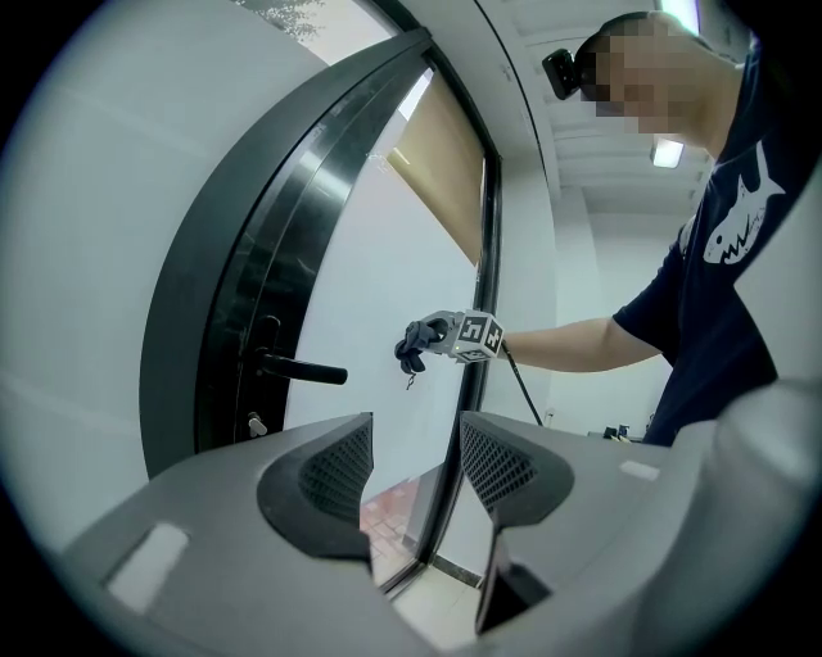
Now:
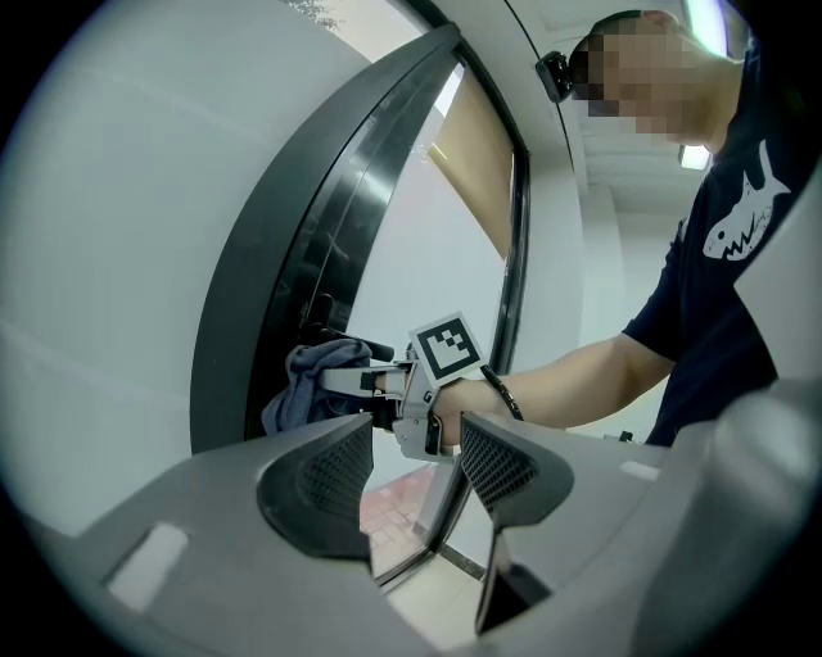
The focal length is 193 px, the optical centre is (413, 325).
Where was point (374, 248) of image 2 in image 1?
[325, 262]
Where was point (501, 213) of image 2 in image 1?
[470, 218]
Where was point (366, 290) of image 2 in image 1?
[318, 307]
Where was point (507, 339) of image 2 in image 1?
hidden
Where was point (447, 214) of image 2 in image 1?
[409, 222]
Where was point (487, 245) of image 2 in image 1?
[455, 251]
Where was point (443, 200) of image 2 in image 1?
[405, 208]
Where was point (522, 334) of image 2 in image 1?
hidden
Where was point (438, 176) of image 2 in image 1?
[399, 182]
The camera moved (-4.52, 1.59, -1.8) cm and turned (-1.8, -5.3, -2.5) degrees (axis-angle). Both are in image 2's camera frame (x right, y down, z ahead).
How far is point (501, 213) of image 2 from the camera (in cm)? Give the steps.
In image 1: (470, 218)
Lens distortion: too large to triangulate
Depth ≈ 69.6 cm
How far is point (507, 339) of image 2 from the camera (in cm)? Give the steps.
In image 1: hidden, so can't triangulate
Depth ≈ 82.7 cm
